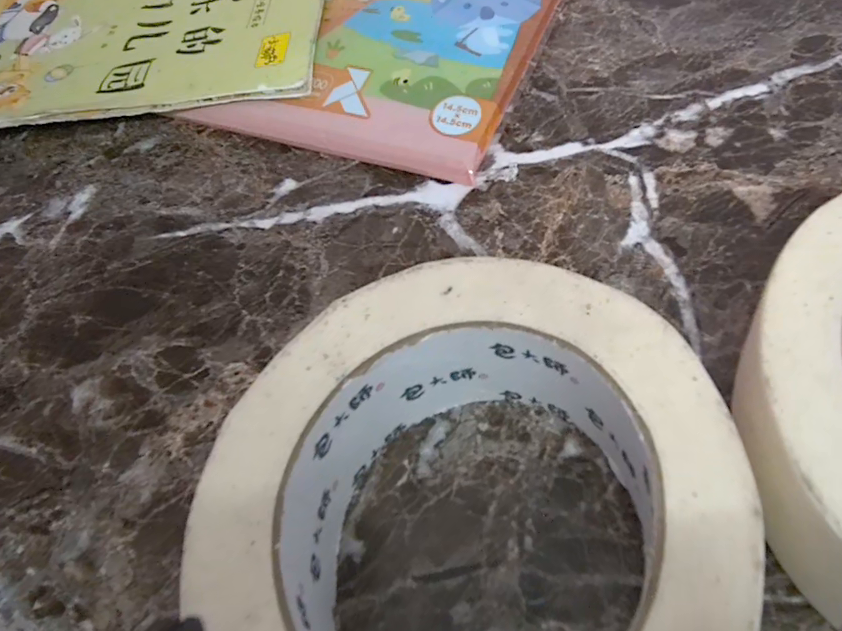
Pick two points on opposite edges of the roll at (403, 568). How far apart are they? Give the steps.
Real span ≈ 11.0 cm
Endpoints: (182, 572), (762, 562)
Apparent span = √((762 - 182)² + (572 - 562)²) = 580 px
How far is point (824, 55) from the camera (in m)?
0.252
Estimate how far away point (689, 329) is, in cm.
19.4
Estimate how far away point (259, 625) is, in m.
0.124
